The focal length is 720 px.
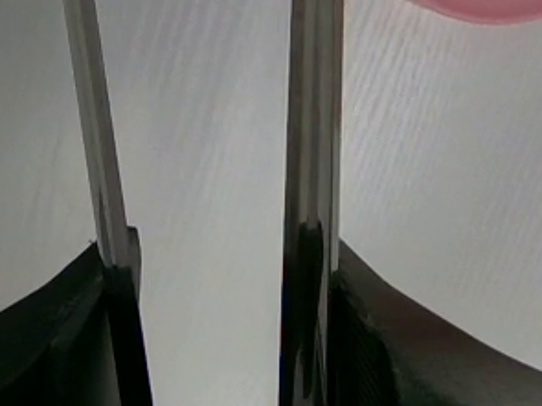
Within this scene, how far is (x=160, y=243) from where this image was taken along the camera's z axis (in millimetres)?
281

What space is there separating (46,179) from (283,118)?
91 mm

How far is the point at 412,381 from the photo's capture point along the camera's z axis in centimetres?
7.7

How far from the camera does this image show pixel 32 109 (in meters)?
0.248

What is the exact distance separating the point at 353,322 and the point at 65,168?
18.4 centimetres

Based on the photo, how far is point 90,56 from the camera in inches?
9.47

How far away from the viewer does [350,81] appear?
0.268 m

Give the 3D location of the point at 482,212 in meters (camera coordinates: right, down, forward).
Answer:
(0.087, 0.003, 0.305)

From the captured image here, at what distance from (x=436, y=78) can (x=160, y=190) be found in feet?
0.370

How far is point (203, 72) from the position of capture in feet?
0.838

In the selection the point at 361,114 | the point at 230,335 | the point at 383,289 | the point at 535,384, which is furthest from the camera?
the point at 230,335

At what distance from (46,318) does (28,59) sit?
0.168m

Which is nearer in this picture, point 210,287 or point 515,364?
point 515,364

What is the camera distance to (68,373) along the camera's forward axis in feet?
0.281

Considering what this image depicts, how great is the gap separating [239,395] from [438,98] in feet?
0.502

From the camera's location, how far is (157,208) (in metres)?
0.275

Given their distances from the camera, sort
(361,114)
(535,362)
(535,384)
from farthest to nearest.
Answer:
(535,362) > (361,114) > (535,384)

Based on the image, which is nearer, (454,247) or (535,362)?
(454,247)

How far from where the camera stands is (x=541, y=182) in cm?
30.4

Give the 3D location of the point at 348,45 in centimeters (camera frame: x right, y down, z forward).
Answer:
(2.8, -5.8, 26.2)

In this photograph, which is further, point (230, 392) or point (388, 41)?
point (230, 392)

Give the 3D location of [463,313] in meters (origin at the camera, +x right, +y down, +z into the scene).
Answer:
(0.084, 0.048, 0.326)

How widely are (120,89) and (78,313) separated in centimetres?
16.7
